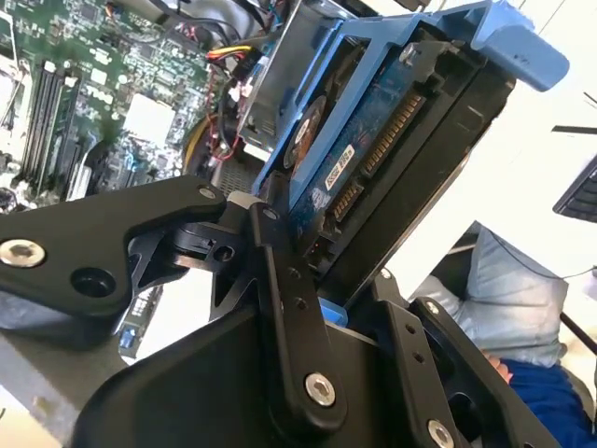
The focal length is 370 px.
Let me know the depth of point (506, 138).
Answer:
About 48.4 centimeters
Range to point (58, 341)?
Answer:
About 6.3 centimeters
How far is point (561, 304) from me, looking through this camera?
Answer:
About 92.8 centimeters
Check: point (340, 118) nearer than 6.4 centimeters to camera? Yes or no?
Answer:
No
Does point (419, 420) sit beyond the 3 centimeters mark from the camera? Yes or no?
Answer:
Yes
